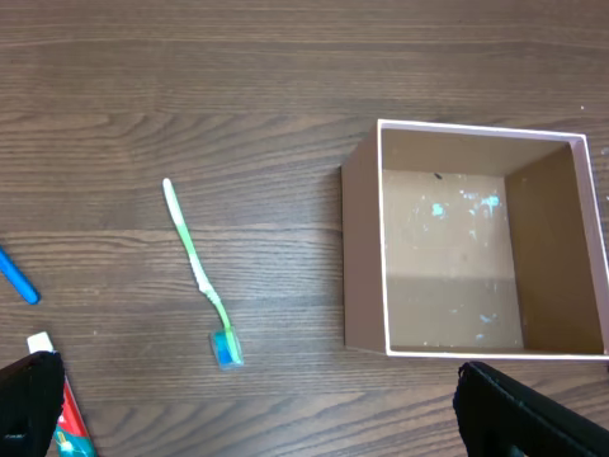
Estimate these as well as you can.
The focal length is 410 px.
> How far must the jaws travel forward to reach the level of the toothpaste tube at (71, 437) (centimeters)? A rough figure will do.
16cm.
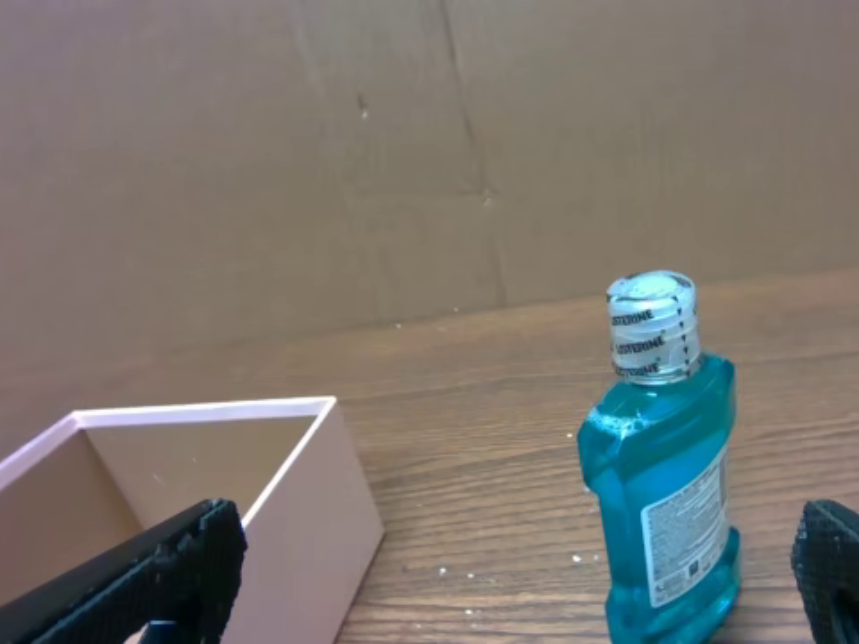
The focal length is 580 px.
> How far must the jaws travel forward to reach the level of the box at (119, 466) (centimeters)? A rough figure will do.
23cm.
